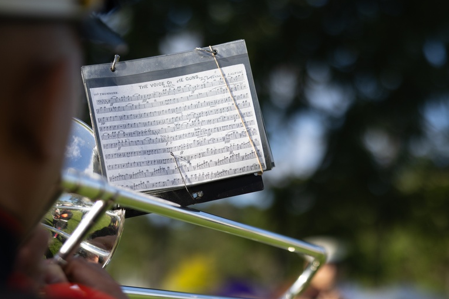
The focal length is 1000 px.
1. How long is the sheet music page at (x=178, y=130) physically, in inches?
Around 7.0 in.
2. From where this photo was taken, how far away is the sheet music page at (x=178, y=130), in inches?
Around 42.7 in.
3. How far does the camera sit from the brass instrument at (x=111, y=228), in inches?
Around 42.2 in.
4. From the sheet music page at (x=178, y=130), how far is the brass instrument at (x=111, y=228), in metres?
Around 0.129 m.
